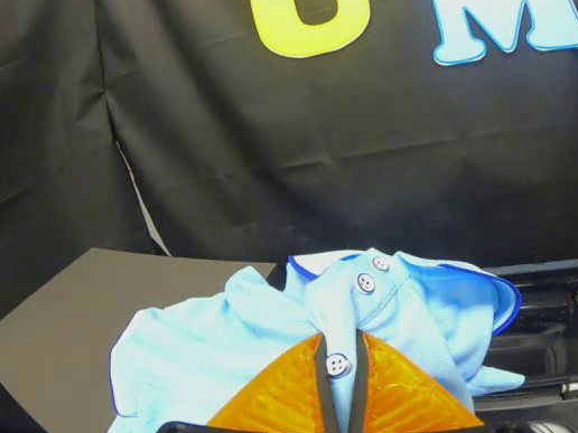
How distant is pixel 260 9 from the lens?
774 millimetres

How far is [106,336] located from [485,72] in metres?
0.833

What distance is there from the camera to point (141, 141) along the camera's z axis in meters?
0.989

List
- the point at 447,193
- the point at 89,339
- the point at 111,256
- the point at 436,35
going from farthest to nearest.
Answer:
the point at 447,193, the point at 436,35, the point at 111,256, the point at 89,339

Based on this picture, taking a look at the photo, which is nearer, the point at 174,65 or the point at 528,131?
the point at 528,131

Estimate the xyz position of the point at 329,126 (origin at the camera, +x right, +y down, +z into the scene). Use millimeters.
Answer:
(93, -244, 843)

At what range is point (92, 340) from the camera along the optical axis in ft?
1.037

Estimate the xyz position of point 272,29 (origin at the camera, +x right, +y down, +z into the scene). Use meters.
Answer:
(-0.058, -0.518, 0.788)

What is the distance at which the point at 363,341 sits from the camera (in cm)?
12.6

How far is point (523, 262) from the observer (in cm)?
78.6

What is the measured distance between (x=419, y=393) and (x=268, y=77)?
0.882m

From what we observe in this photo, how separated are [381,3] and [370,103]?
0.892ft

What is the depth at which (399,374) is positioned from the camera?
0.104m

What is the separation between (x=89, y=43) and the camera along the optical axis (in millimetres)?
876

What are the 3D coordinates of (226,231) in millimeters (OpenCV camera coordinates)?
(-183, 50, 1061)

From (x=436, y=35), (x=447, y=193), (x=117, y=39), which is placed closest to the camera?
(x=436, y=35)

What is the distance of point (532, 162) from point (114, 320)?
2.747 feet

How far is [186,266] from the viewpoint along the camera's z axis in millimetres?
421

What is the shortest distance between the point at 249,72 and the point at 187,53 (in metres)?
0.195

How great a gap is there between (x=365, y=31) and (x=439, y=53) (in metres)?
0.178

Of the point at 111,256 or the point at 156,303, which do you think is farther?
the point at 111,256

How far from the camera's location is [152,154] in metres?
1.001
